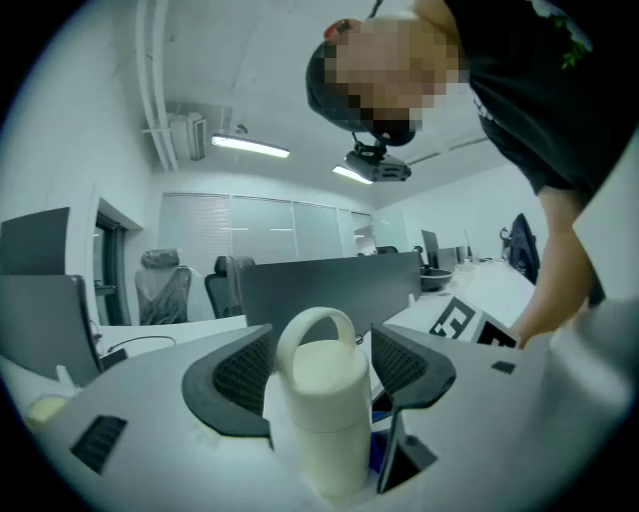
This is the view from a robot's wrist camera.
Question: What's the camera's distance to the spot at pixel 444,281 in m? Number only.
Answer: 0.69

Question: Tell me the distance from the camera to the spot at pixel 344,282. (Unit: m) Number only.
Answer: 0.40

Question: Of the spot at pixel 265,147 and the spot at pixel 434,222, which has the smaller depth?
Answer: spot at pixel 265,147

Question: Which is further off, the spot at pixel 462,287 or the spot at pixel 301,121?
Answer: spot at pixel 301,121

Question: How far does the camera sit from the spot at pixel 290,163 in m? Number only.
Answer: 2.97

